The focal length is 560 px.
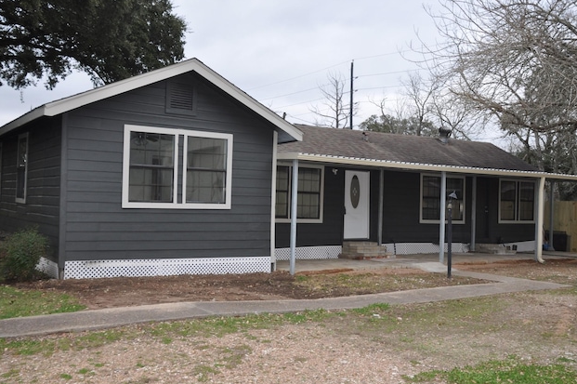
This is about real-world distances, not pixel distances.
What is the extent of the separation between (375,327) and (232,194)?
4.74 metres

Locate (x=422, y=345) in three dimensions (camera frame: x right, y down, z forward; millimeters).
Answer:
(1458, 1671, 6130)

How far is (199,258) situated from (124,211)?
1.69 metres

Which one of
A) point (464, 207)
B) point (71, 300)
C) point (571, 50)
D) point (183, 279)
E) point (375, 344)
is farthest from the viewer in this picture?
point (464, 207)

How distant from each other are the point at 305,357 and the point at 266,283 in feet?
15.5

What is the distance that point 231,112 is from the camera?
35.5ft

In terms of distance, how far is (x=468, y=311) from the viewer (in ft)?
26.6

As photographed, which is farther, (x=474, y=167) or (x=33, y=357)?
(x=474, y=167)

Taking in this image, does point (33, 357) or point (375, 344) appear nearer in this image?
point (33, 357)

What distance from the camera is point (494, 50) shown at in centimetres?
1302

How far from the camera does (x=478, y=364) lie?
5435mm

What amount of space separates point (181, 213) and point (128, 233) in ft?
3.34

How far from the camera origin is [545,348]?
619 cm

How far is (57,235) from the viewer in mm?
9395

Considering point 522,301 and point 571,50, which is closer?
point 522,301

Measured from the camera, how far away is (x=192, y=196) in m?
10.4

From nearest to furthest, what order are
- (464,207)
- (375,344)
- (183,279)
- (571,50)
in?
1. (375,344)
2. (183,279)
3. (571,50)
4. (464,207)

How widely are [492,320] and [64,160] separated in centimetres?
699

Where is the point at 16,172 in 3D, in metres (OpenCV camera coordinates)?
(-5.95, -0.43, 12.28)

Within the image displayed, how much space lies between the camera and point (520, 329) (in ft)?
23.2

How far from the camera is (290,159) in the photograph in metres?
11.1

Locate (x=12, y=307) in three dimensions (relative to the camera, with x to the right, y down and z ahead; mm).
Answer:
(-3549, 1482, 7227)

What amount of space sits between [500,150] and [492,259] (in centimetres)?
574
